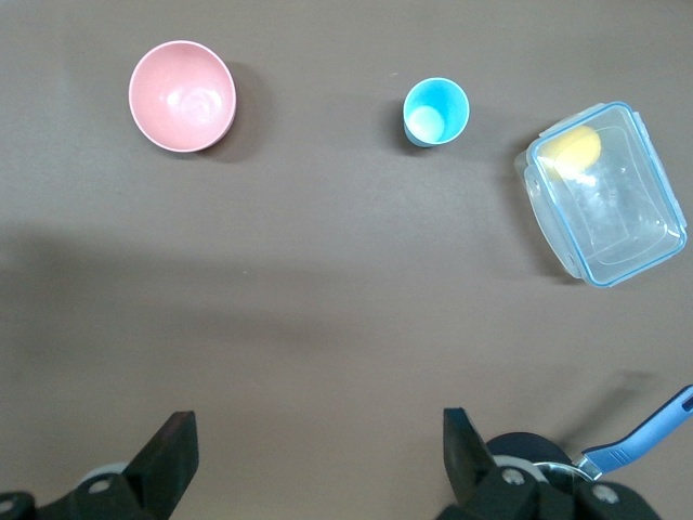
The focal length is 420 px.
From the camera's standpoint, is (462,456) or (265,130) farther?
(265,130)

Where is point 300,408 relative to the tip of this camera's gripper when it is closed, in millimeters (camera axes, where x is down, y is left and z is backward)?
(156, 61, -450)

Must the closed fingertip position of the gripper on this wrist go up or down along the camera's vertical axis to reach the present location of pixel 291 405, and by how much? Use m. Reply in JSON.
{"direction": "down", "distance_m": 0.151}

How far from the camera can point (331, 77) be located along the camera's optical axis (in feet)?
1.853

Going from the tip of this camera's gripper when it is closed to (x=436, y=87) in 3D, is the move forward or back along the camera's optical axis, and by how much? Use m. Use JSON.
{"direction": "forward", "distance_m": 0.344}

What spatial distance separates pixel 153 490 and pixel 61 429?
2.177ft

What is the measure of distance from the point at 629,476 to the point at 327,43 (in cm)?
75.4

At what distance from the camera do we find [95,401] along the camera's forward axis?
620 millimetres

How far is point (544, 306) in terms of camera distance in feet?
1.938

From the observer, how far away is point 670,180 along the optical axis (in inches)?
22.38

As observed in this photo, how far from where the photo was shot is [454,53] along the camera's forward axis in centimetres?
55.8

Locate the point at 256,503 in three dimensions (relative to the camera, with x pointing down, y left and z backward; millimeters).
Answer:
(366, 141, -631)

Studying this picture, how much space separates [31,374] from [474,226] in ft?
2.239

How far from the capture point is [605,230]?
518mm

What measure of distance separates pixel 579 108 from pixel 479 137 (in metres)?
0.140

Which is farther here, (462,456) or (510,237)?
(510,237)

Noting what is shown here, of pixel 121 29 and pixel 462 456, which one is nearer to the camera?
pixel 462 456

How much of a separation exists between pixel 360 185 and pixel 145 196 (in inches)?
11.89

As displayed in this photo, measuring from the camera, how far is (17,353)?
614 millimetres

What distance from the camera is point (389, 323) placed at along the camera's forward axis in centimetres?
59.8

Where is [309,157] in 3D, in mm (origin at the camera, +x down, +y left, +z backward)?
(-143, 55, -577)

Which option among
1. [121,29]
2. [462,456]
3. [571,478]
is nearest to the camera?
[462,456]

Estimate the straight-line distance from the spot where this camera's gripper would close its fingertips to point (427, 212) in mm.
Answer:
452

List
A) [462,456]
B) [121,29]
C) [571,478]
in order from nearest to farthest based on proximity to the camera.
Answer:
1. [462,456]
2. [571,478]
3. [121,29]

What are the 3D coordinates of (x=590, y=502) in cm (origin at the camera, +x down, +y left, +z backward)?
(5.4, -5.4, -9.3)

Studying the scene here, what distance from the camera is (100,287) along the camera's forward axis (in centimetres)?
60.2

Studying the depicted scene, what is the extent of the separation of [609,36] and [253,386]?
0.686 m
